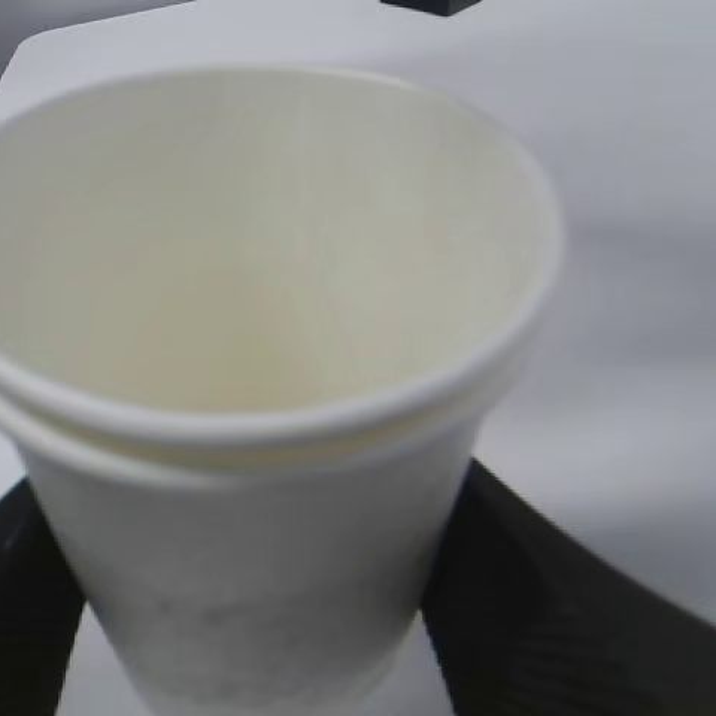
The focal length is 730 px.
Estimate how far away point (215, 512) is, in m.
0.068
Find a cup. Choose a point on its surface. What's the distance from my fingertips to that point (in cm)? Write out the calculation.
Where the fingertips would meet: at (252, 484), depth ≈ 12.1 cm
Cup: at (242, 448), depth ≈ 6.2 cm
Forward = object depth − fingertip depth = 6.2 − 12.1 = -5.9 cm
Right of the fingertips ≈ 0.0 cm
Down from the fingertips ≈ -1.6 cm
Distance = √(forward² + right² + down²) = √((-5.9)² + 0.0² + (-1.6)²) = 6.1 cm
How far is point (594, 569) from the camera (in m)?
0.082
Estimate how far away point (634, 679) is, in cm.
6.1
